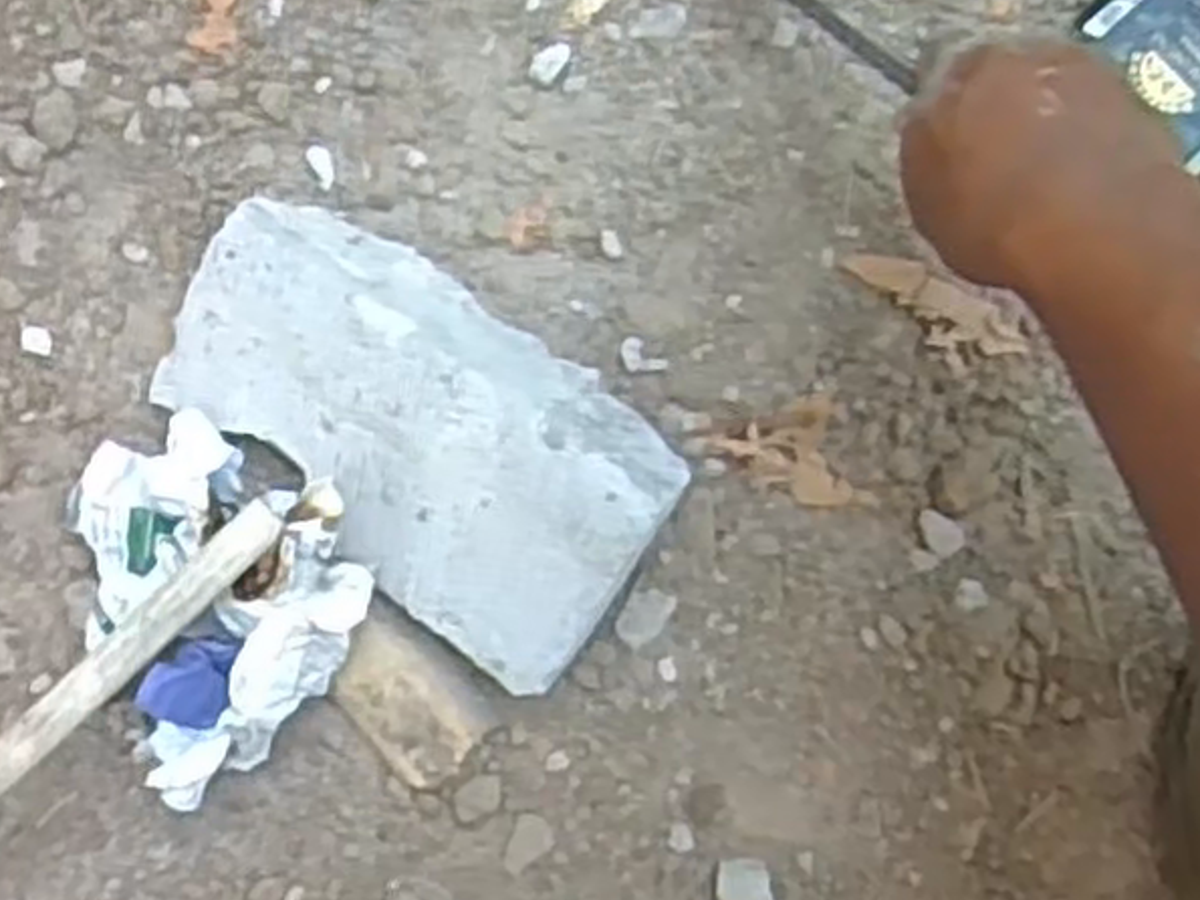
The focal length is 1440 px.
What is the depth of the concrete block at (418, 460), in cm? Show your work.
Endpoints: (200, 259), (623, 590)
Actual size ~ 20.3 cm
Apparent size = sqrt((623 - 200)**2 + (590 - 259)**2) = 537 px
Distance = focal length * actual size / apparent size = 1440 * 20.3 / 537 = 54.4 cm
